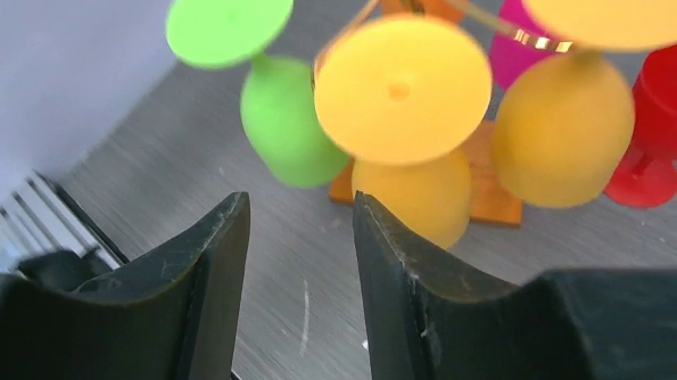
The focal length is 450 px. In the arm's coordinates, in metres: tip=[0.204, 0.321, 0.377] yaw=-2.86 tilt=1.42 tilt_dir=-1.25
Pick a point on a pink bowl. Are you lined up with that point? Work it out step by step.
Pink bowl: at (511, 58)
Going straight down, the gripper lands at: (406, 347)
Gap right in the image ≈ 0.122 m
Gap up in the image ≈ 0.181 m
Image right, in the arm's axes = (cos(yaw), sin(yaw)) = (cos(-2.86), sin(-2.86)) = (-0.961, -0.278)
Image up, in the arm's axes = (-sin(yaw), cos(yaw)) = (0.278, -0.961)
Move = gap right * image right + gap up * image up = 0.122 * (-0.961, -0.278) + 0.181 * (0.278, -0.961) = (-0.067, -0.208) m
Goal = tip + move = (0.204, 0.321) + (-0.067, -0.208) = (0.137, 0.113) m
Length of the move = sqrt((-0.067)^2 + (-0.208)^2) = 0.219 m
Lined up (within 0.02 m)? 0.219 >= 0.02, so no
